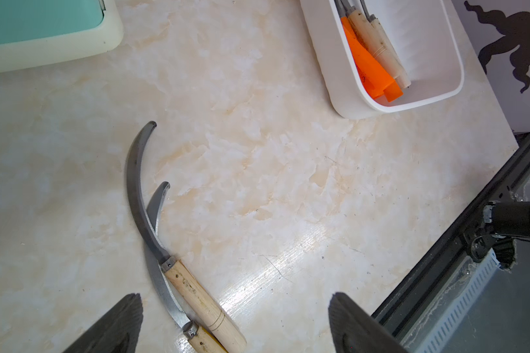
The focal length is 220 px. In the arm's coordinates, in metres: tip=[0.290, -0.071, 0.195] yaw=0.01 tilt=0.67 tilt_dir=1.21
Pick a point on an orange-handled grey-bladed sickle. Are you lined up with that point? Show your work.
Orange-handled grey-bladed sickle: pixel (218, 323)
Where the gripper would land if lowered vertically: (192, 250)
Error right in the picture ≈ 0.028 m
Error up in the picture ≈ -0.074 m
Picture right, in the arm's axes = (cos(yaw), sin(yaw)) = (cos(0.01), sin(0.01)) = (1.000, 0.010)
Picture up, in the arm's axes = (-sin(yaw), cos(yaw)) = (-0.010, 1.000)
Move = error right × picture right + error up × picture up = 0.028 × (1.000, 0.010) + (-0.074) × (-0.010, 1.000) = (0.029, -0.074) m
Target = tip + move = (0.290, -0.071) + (0.029, -0.074) = (0.319, -0.145) m
Length of the move = √(0.029² + (-0.074)²) = 0.079 m
Lined up (within 0.02 m)? 0.079 ≥ 0.02, so no
